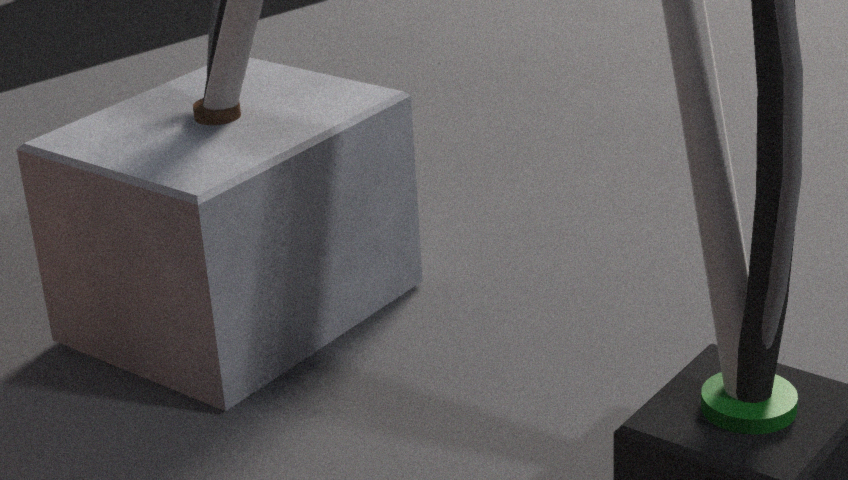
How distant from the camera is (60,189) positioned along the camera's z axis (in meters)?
0.510

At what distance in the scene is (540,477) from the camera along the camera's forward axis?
461mm

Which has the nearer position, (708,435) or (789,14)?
(789,14)

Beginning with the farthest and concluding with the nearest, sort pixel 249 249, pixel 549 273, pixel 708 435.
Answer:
1. pixel 549 273
2. pixel 249 249
3. pixel 708 435

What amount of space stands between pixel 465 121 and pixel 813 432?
1.114 ft

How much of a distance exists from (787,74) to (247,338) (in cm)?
20.4

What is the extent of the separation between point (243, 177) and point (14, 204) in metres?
0.225

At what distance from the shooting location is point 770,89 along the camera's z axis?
1.327ft

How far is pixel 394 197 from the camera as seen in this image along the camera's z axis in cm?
55.0

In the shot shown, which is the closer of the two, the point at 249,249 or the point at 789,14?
the point at 789,14

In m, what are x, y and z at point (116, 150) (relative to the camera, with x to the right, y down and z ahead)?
(-0.105, -0.030, 0.506)

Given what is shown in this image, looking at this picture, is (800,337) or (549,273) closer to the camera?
(800,337)

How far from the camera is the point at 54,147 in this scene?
51.2 cm

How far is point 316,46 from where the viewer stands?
2.767 feet

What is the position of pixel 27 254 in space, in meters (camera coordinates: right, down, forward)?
(-0.166, 0.006, 0.622)

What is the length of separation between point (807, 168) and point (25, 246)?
1.118 feet

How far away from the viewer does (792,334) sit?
1.737 feet

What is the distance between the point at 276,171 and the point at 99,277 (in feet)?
0.252

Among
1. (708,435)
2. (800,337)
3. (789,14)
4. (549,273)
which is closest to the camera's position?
(789,14)

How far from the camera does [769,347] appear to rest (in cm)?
42.2

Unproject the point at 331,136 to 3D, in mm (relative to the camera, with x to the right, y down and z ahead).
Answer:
(-32, -36, 512)

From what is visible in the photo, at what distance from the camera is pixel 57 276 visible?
533mm

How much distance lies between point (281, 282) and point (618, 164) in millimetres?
218
